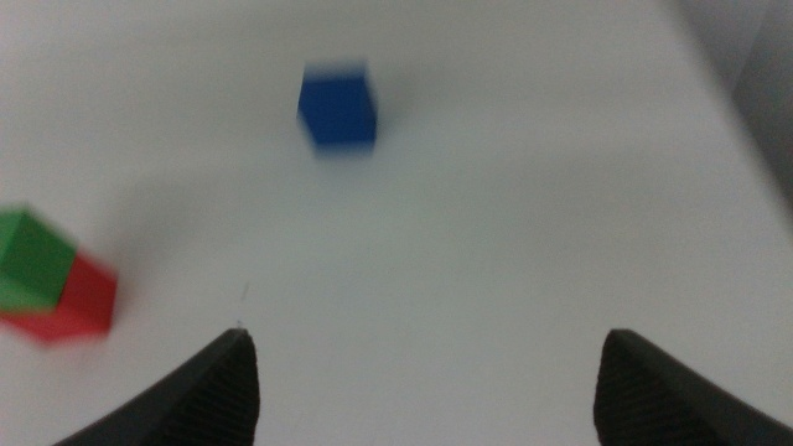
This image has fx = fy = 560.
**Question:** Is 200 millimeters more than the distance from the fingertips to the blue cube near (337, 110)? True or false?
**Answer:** false

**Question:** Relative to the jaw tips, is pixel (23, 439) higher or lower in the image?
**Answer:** lower

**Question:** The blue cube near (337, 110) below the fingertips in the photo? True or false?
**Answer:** false

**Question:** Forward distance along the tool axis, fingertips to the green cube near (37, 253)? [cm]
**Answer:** about 20.4 centimeters

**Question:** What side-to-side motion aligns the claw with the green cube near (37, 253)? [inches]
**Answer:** left 8.6 inches

